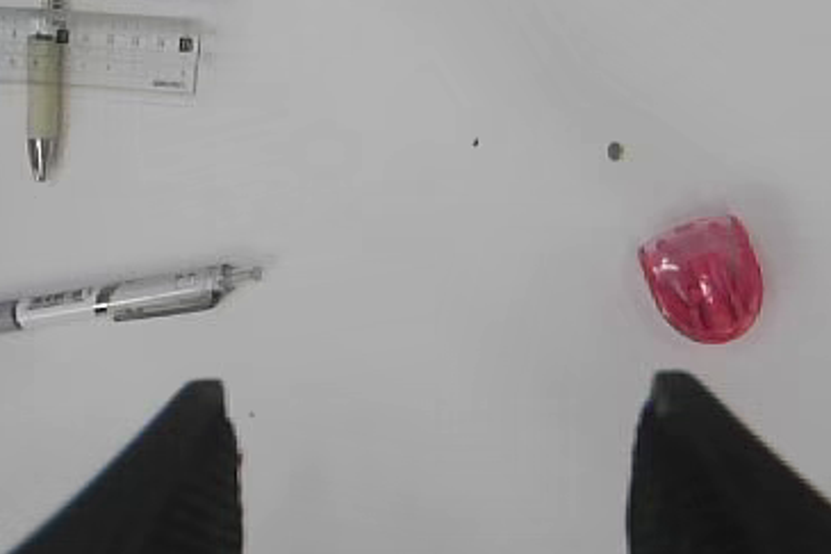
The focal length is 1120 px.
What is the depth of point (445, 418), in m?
0.40
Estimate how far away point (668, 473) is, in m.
0.10
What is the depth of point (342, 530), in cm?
40.8
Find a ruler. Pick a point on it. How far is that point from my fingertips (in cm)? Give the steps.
Where the fingertips would meet: pixel (429, 407), depth ≈ 12.1 cm
Ruler: pixel (149, 55), depth ≈ 42.6 cm
Forward = object depth - fingertip depth = 42.6 - 12.1 = 30.5 cm
Right of the fingertips ≈ -11.0 cm
Down from the fingertips ≈ -7.0 cm
Distance = sqrt(forward^2 + right^2 + down^2) = sqrt(30.5^2 + (-11.0)^2 + (-7.0)^2) = 33.2 cm
